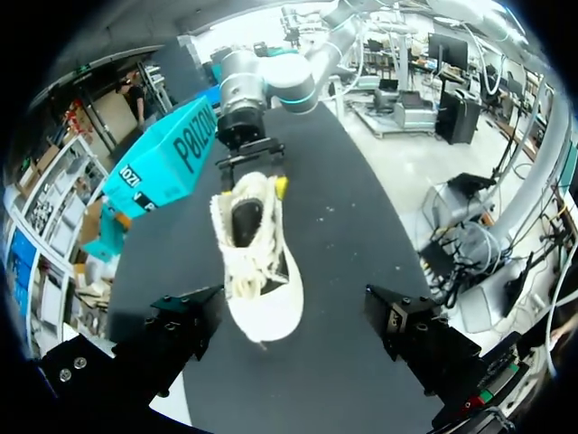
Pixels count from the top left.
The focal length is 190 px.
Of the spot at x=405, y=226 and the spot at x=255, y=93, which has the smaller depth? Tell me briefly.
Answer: That's the spot at x=255, y=93.
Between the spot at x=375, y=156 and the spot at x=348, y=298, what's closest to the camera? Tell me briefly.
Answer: Going with the spot at x=348, y=298.
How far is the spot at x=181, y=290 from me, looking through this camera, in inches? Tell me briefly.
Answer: 10.8 inches, roughly.
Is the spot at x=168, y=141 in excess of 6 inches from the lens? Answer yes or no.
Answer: yes
